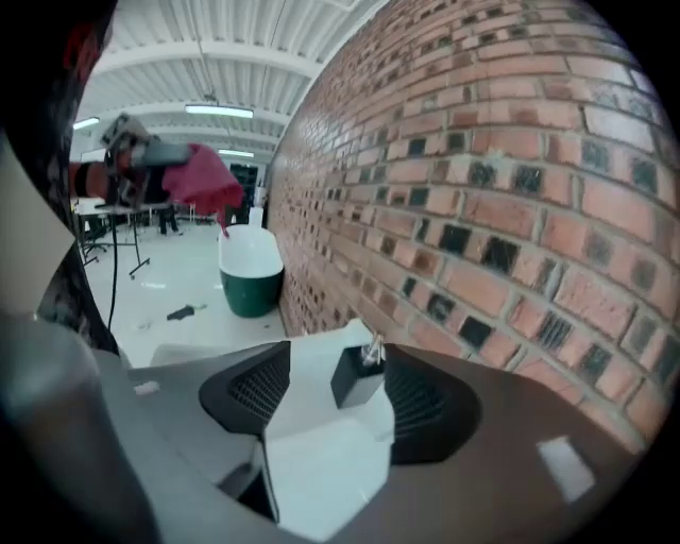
The photo places pixel x=431, y=310 at a depth of 264 mm.
From where the picture was taken, pixel x=273, y=200 is about 2380 mm away.
The soap dispenser at x=355, y=373 has a depth from the camera of 214 mm.
